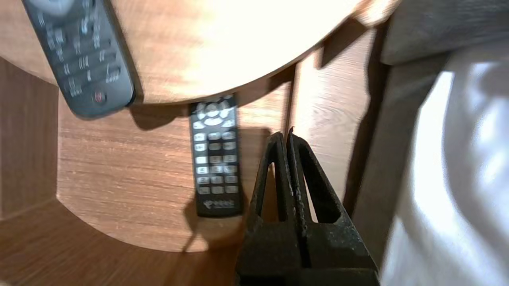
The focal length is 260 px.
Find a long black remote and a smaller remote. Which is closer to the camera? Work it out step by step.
Long black remote: pixel (80, 56), depth ≈ 16.0 cm
Smaller remote: pixel (214, 159), depth ≈ 27.8 cm
Depths: 16.0 < 27.8
Closer to the camera: long black remote
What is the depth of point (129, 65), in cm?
17.2
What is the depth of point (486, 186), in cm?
35.0
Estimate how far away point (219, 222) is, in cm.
29.5
